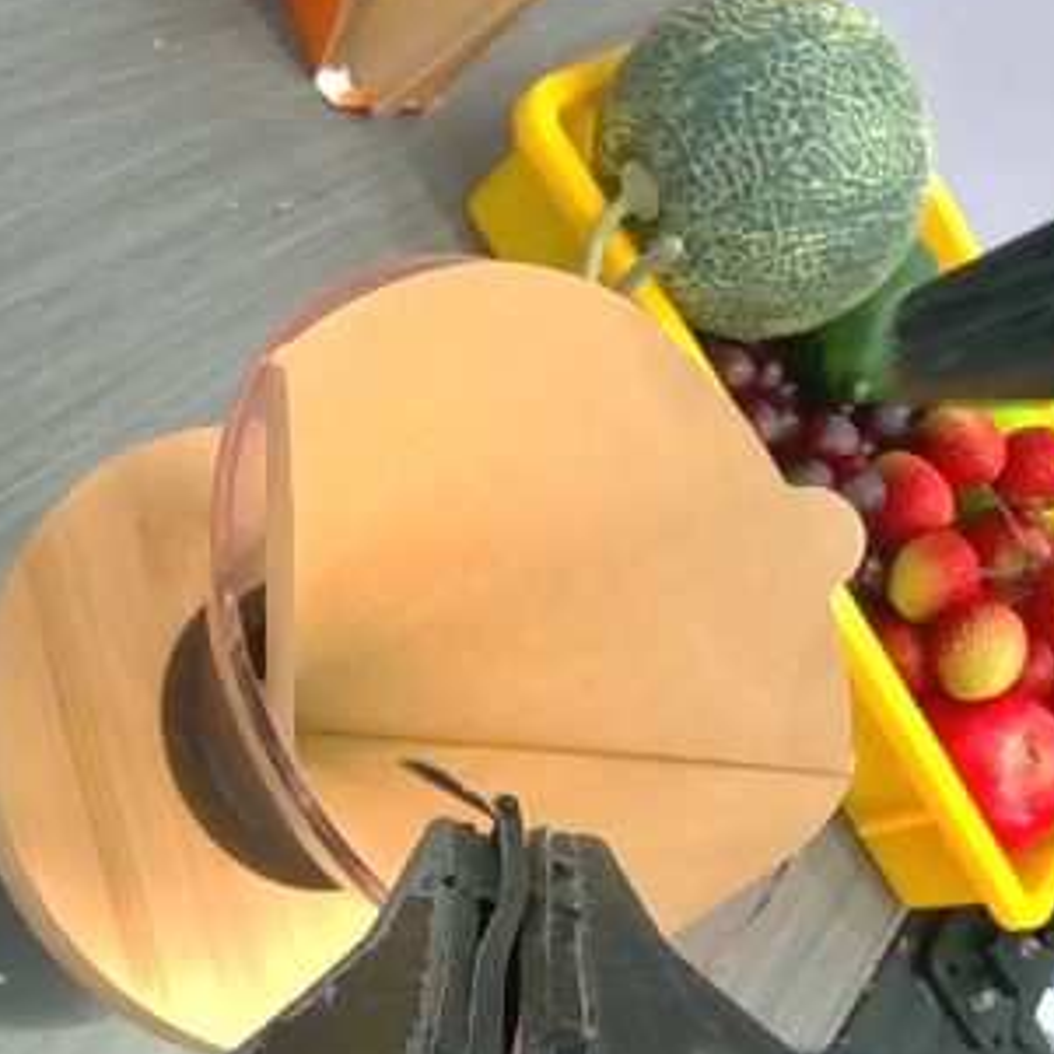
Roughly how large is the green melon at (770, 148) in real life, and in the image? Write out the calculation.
Physical size ≈ 11.2 cm
Opposite edges: (687, 5), (857, 299)
Size in the image = √((857 − 687)² + (299 − 5)²) = 340 px
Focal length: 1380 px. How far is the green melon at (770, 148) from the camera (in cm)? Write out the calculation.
Distance from the camera = focal length × physical size / size in the image = 1380 × 11.2 / 340 = 45.5 cm
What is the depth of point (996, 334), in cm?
16.5
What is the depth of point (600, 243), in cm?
46.5
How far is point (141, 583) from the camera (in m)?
0.236
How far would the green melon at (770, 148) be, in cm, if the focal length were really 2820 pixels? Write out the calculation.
Distance from the camera = focal length × physical size / size in the image = 2820 × 11.2 / 340 = 92.9 cm
